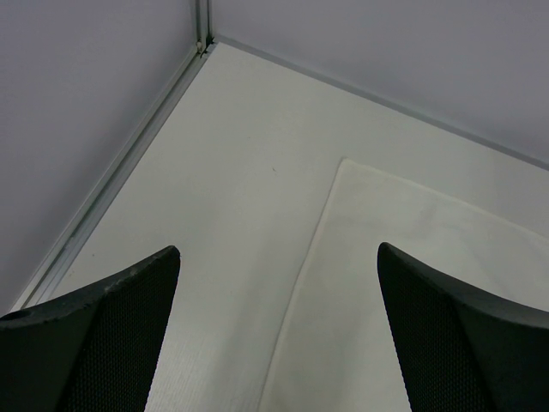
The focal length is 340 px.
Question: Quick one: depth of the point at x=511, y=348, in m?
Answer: 0.062 metres.

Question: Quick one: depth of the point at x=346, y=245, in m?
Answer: 0.509 metres.

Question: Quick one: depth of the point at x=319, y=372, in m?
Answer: 0.427 metres.

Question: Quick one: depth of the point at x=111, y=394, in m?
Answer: 0.090 metres.

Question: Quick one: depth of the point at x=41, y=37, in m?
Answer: 0.334 metres.

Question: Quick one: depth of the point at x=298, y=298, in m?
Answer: 0.463 metres.

